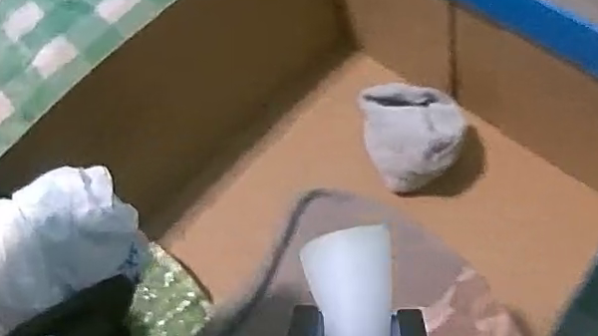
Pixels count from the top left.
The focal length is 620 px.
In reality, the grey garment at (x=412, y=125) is 55 millimetres wide.
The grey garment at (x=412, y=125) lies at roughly 309 millimetres from the camera.
